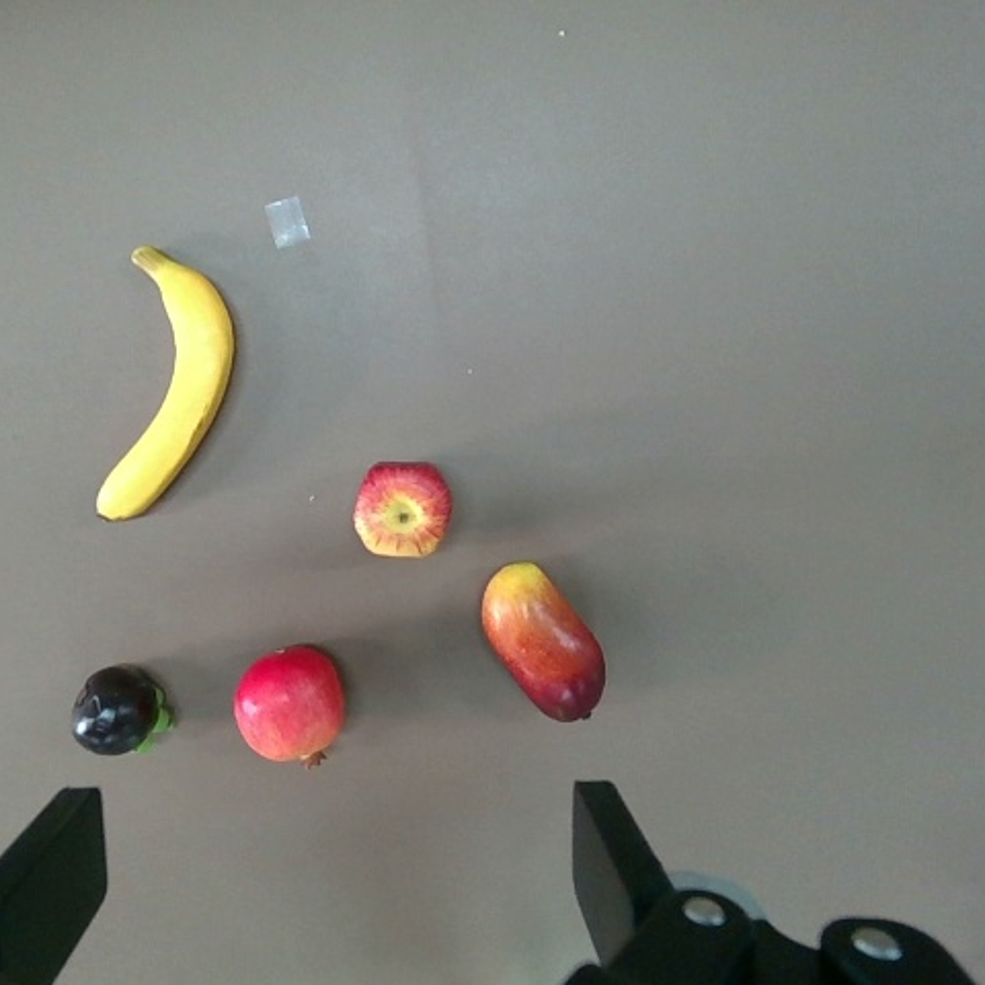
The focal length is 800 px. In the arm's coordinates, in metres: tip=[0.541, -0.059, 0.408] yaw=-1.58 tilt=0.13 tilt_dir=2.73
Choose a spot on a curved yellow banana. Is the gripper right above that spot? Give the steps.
Curved yellow banana: pixel (152, 462)
Where the gripper would land: (405, 484)
Error right in the image ≈ -0.172 m
Error up in the image ≈ 0.013 m
Image right, in the arm's axes = (cos(yaw), sin(yaw)) = (cos(-1.58), sin(-1.58)) = (-0.009, -1.000)
Image up, in the arm's axes = (-sin(yaw), cos(yaw)) = (1.000, -0.009)
Move = error right × image right + error up × image up = -0.172 × (-0.009, -1.000) + 0.013 × (1.000, -0.009) = (0.015, 0.172) m
New position = tip + move = (0.541, -0.059) + (0.015, 0.172) = (0.556, 0.113) m
Length of the move = √(0.015² + 0.172²) = 0.173 m
Lined up (within 0.02 m)? 0.173 ≥ 0.02, so no
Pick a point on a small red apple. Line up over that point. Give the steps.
Small red apple: pixel (403, 503)
Where the gripper would land: (405, 484)
Error right in the image ≈ -0.002 m
Error up in the image ≈ -0.012 m
Image right, in the arm's axes = (cos(yaw), sin(yaw)) = (cos(-1.58), sin(-1.58)) = (-0.009, -1.000)
Image up, in the arm's axes = (-sin(yaw), cos(yaw)) = (1.000, -0.009)
Move = error right × image right + error up × image up = -0.002 × (-0.009, -1.000) + (-0.012) × (1.000, -0.009) = (-0.012, 0.002) m
New position = tip + move = (0.541, -0.059) + (-0.012, 0.002) = (0.529, -0.057) m
Length of the move = √((-0.012)² + 0.002²) = 0.012 m
Already lined up (within 0.02 m)? 0.012 < 0.02, so yes
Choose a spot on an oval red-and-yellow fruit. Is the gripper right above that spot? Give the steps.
Oval red-and-yellow fruit: pixel (536, 631)
Where the gripper would land: (405, 484)
Error right in the image ≈ 0.087 m
Error up in the image ≈ -0.104 m
Image right, in the arm's axes = (cos(yaw), sin(yaw)) = (cos(-1.58), sin(-1.58)) = (-0.009, -1.000)
Image up, in the arm's axes = (-sin(yaw), cos(yaw)) = (1.000, -0.009)
Move = error right × image right + error up × image up = 0.087 × (-0.009, -1.000) + (-0.104) × (1.000, -0.009) = (-0.105, -0.086) m
New position = tip + move = (0.541, -0.059) + (-0.105, -0.086) = (0.436, -0.145) m
Length of the move = √((-0.105)² + (-0.086)²) = 0.136 m
Lined up (within 0.02 m)? 0.136 ≥ 0.02, so no
